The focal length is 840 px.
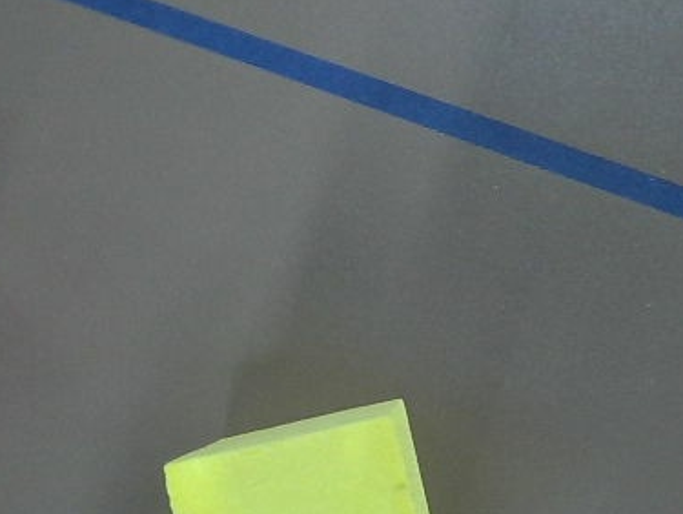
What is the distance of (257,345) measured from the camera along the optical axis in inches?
10.86

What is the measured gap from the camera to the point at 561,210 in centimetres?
27.0

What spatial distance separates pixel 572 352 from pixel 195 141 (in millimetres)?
141

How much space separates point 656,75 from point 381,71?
3.54 inches

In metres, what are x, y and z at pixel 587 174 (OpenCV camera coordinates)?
(0.080, -0.027, 0.270)

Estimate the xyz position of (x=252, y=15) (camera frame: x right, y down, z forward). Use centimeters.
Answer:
(-2.9, -7.9, 28.6)

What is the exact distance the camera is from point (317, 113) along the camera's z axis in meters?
0.281

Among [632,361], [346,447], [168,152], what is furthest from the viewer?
[168,152]

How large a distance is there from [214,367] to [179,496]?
7.6 cm

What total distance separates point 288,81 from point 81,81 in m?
0.068

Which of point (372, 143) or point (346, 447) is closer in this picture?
point (346, 447)

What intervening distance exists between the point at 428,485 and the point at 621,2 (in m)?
0.170

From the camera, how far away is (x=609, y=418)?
26.2cm

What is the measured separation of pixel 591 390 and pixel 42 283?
18.2cm

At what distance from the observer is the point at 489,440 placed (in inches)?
10.44

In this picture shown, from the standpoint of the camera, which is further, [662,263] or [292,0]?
[292,0]

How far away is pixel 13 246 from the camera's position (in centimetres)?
28.6

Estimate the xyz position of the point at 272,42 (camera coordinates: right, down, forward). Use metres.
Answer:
(-0.022, -0.070, 0.283)

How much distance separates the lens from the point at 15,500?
0.279 meters

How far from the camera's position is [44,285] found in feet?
0.933

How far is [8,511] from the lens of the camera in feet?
0.914

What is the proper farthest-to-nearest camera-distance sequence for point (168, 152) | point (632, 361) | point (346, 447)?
point (168, 152)
point (632, 361)
point (346, 447)

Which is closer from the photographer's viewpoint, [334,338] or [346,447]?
[346,447]
